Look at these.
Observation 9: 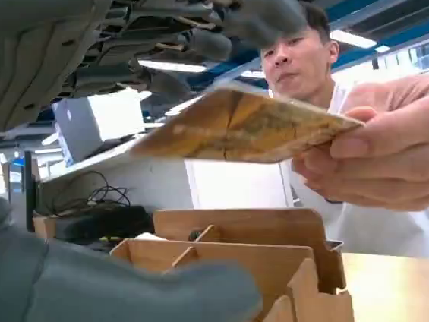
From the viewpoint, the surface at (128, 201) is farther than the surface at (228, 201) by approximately 45 centimeters.
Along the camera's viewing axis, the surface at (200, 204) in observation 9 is 46 centimeters out.
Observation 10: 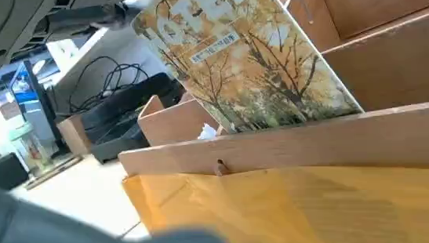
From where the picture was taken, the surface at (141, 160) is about 19 centimeters away.
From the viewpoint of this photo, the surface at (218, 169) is 14 centimeters away.
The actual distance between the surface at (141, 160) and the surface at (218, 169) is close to 7 centimeters.
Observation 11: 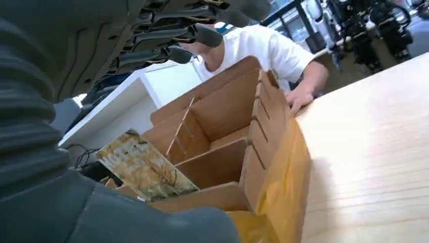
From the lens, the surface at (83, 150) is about 92 centimeters away.
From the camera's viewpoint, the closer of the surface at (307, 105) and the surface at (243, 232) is the surface at (243, 232).
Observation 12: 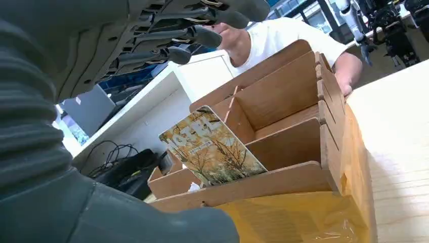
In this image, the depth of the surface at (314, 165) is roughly 11 centimeters.
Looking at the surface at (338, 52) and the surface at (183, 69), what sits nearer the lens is the surface at (183, 69).
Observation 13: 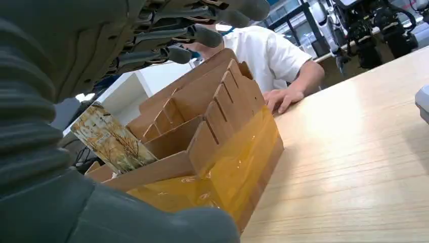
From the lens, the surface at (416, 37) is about 157 centimeters away.
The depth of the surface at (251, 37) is 77 centimeters.
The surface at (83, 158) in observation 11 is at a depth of 92 centimeters.
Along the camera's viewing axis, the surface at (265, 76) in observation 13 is 76 centimeters out.
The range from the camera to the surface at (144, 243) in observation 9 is 28 centimeters.
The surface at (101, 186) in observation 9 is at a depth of 104 centimeters.
